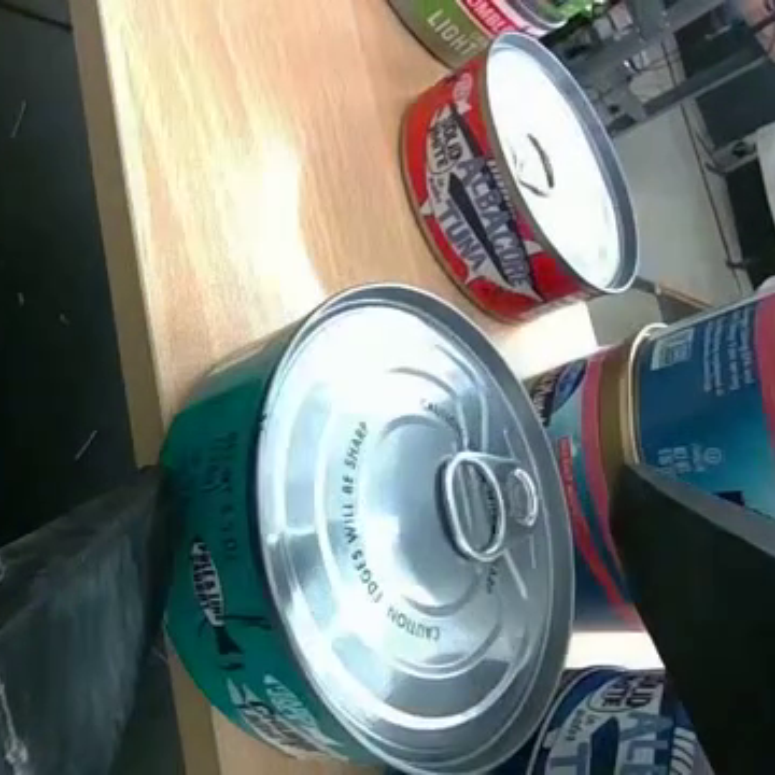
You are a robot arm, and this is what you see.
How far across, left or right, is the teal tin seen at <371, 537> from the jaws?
left by 0.7 cm
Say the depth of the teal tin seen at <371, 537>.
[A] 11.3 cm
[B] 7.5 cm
A
